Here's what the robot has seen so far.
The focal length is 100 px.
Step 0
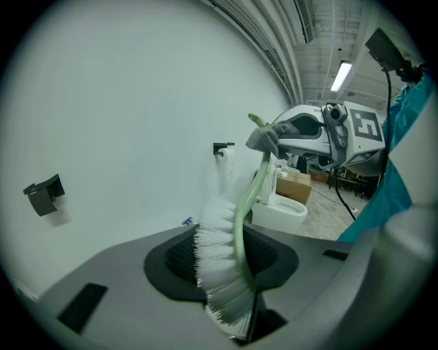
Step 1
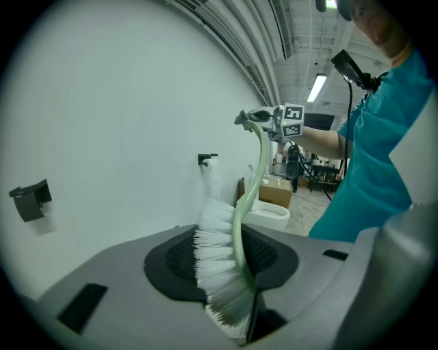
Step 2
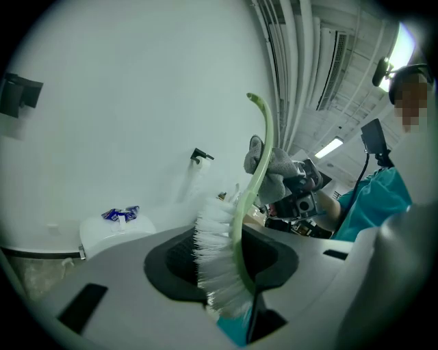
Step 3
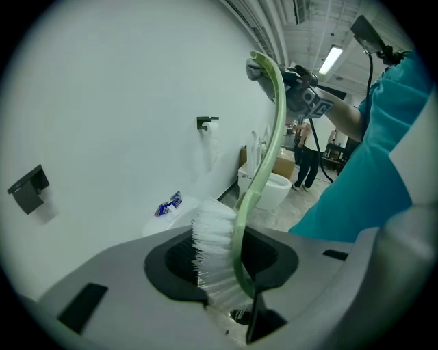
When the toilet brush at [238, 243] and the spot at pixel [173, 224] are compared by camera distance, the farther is the spot at pixel [173, 224].
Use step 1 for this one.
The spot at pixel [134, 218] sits 0.48 meters from the camera.
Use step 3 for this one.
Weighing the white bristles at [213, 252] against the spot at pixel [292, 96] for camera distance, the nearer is the white bristles at [213, 252].
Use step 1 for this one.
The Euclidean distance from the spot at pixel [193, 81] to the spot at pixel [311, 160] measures 4.47 meters.
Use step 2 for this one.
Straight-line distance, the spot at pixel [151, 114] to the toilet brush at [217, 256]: 0.63 meters.
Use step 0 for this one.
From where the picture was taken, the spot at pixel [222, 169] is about 0.95 meters away.
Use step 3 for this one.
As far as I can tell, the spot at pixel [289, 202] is 1.40 meters from the camera.
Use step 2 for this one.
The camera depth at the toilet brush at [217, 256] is 0.07 meters.
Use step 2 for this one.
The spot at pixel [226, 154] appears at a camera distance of 1.16 meters.
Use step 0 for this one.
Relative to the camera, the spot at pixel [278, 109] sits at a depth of 1.79 meters.
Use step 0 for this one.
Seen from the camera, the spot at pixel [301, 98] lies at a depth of 2.09 meters.
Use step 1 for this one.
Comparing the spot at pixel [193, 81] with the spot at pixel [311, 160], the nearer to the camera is the spot at pixel [193, 81].
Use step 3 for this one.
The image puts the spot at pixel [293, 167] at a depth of 1.20 meters.
